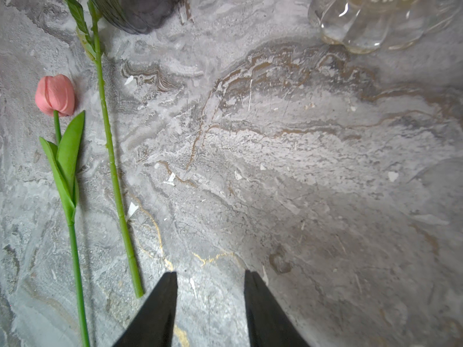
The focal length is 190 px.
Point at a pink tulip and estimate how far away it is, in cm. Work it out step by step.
Position in the image: (54, 97)
Edge pixels: (54, 76), (54, 110)
Apparent size = 110 − 76 = 34 px
Actual size ≈ 3.7 cm
Distance from the camera = focal length × actual size / apparent size = 190 × 3.7 / 34 = 20.7 cm
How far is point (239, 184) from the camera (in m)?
0.151
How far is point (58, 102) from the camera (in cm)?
21.8
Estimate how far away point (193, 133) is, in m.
0.174
